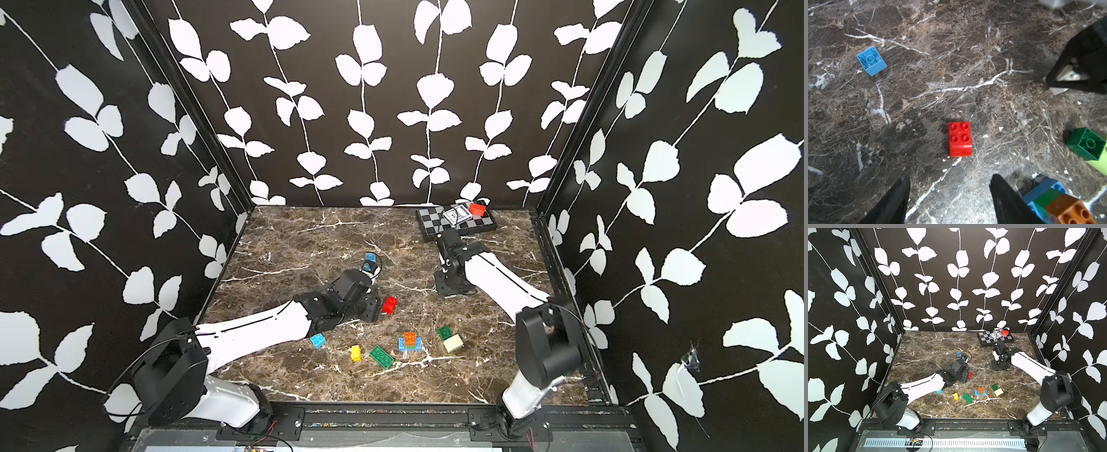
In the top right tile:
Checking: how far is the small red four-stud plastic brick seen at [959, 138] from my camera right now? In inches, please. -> 7.2 inches.
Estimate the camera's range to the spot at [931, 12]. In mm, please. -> 254 millimeters.
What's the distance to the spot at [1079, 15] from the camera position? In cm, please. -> 28.6 centimeters.
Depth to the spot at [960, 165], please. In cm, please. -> 19.3 centimeters.
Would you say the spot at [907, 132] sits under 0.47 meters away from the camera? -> Yes.
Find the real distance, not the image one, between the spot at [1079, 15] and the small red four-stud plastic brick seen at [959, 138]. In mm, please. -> 363 millimeters.
